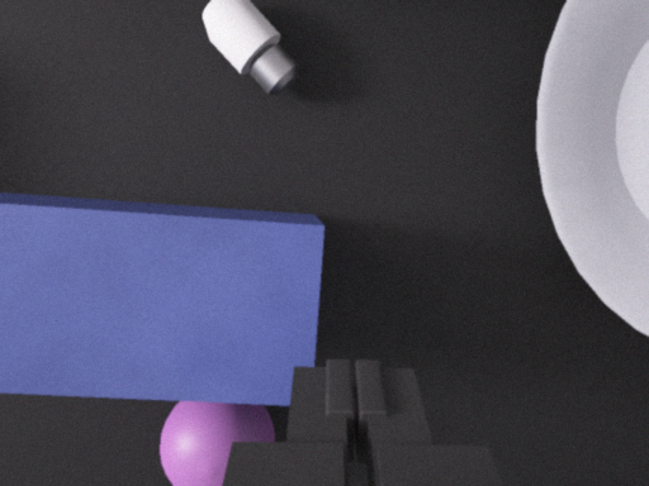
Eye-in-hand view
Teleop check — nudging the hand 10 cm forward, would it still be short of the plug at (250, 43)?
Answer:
no
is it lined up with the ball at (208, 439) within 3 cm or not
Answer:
no
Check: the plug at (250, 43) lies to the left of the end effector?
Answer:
yes
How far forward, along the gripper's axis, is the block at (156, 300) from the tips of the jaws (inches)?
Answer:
0.3 in
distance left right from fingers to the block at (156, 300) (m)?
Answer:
0.052 m to the left
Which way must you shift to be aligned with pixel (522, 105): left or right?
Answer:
right
